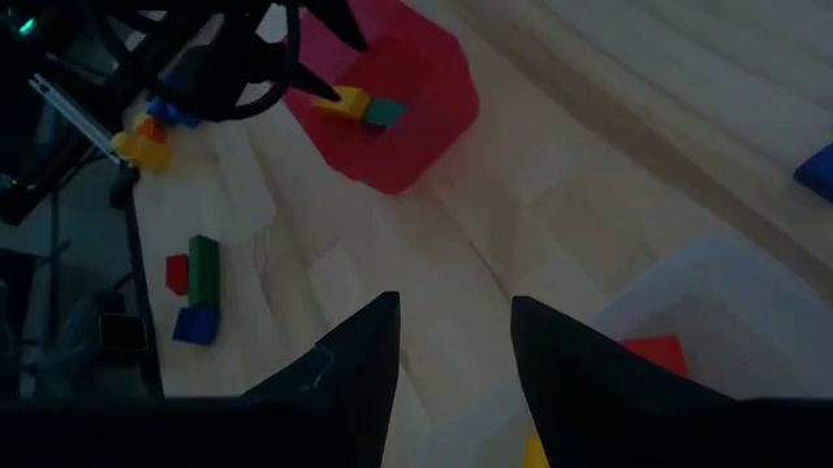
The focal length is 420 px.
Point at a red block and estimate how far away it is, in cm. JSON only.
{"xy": [177, 260], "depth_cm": 41.9}
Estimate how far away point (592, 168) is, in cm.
28.7
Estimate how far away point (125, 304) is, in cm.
46.5
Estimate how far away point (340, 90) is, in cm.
39.7
